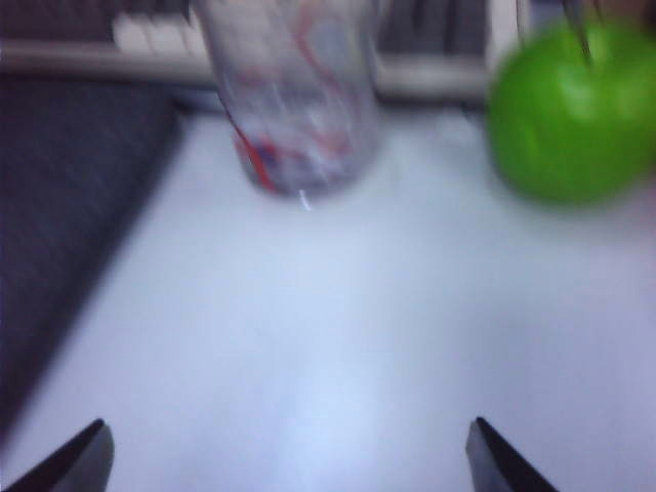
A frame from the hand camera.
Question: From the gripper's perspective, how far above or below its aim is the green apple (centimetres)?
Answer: 2.7 centimetres up

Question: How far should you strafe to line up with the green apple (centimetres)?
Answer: 10.1 centimetres to the right

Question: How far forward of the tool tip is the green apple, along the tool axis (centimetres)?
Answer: roughly 12.6 centimetres

